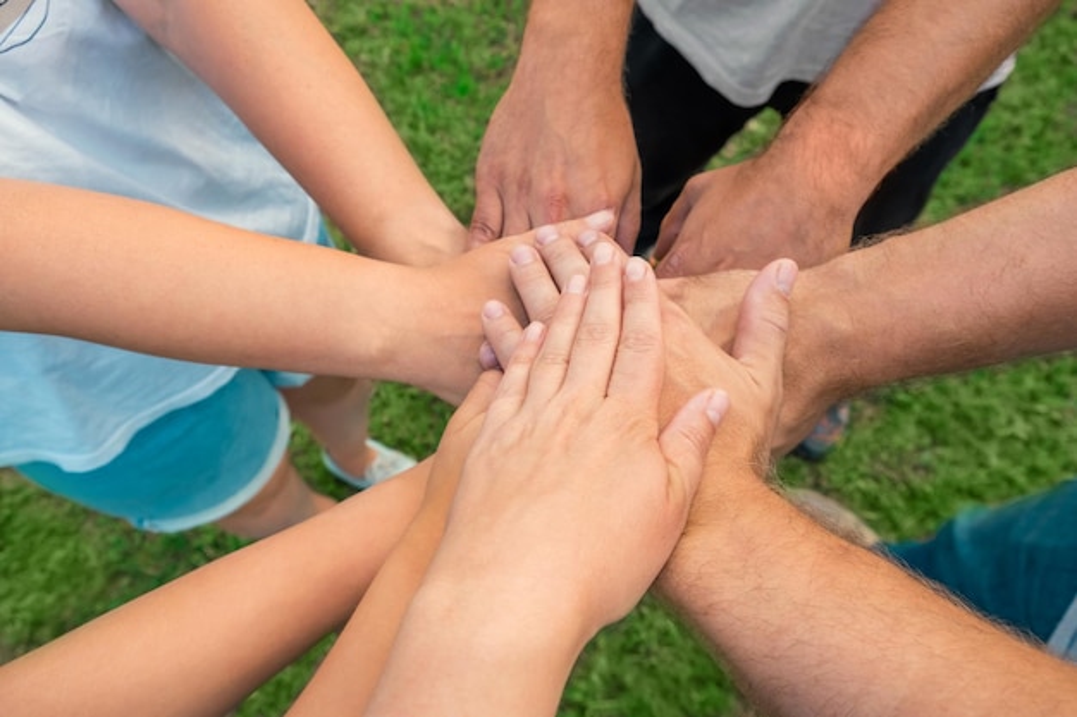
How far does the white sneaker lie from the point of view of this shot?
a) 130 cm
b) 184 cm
b
